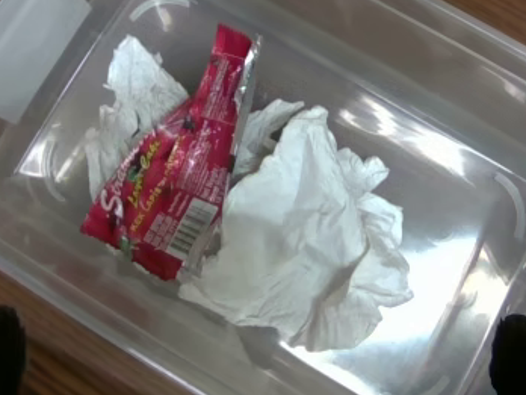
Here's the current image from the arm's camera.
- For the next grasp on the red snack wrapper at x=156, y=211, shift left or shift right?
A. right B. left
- B.
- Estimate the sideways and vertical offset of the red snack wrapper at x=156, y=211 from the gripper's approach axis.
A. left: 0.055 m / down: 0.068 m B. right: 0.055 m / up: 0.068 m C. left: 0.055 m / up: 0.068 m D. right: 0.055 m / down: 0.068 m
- A.
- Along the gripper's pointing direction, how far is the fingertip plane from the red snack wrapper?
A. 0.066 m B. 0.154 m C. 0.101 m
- B.
